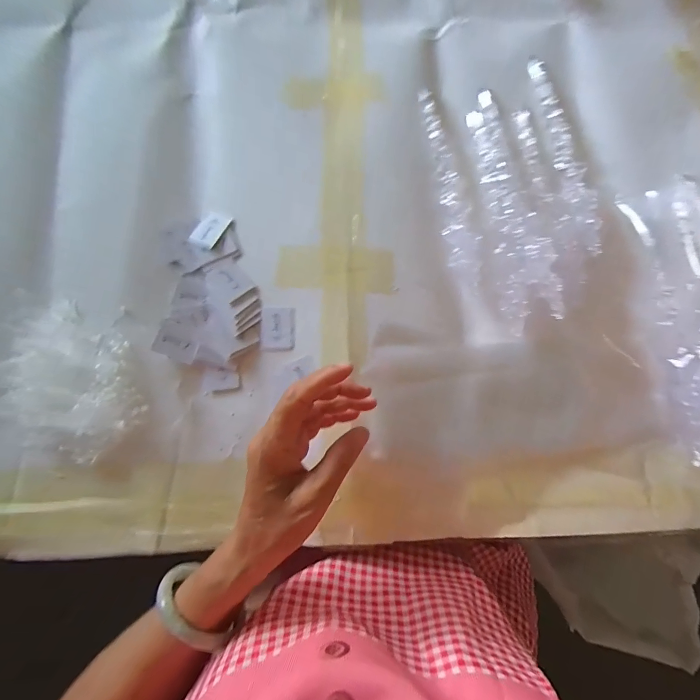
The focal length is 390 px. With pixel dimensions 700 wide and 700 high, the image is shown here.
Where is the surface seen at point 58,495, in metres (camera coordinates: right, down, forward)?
(-0.272, 0.137, 0.403)

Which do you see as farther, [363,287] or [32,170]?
[32,170]

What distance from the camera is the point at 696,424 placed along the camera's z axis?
344mm

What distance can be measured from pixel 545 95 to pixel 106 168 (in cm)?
48.2

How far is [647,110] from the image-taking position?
413 mm

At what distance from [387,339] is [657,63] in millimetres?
462

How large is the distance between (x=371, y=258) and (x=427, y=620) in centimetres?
31.4

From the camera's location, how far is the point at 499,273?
0.367m

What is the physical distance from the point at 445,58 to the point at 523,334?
34.2cm

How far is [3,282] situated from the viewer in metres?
0.429

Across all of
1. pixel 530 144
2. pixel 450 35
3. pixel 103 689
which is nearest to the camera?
pixel 103 689

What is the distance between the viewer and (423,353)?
0.374 meters

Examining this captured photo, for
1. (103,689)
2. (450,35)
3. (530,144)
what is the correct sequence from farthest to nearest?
(450,35), (530,144), (103,689)

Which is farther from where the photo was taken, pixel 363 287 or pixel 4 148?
pixel 4 148

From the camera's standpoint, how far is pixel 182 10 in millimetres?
492

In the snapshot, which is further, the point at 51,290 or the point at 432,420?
the point at 51,290

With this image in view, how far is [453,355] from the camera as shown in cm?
37.3

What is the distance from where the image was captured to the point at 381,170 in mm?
405

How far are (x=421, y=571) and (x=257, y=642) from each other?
6.03 inches

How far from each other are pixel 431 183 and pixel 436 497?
0.314 m

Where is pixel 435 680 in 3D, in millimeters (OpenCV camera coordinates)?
(56, 210, 255)

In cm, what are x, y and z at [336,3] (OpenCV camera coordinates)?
(-1.4, -43.3, 47.5)

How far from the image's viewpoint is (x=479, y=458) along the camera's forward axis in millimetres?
368
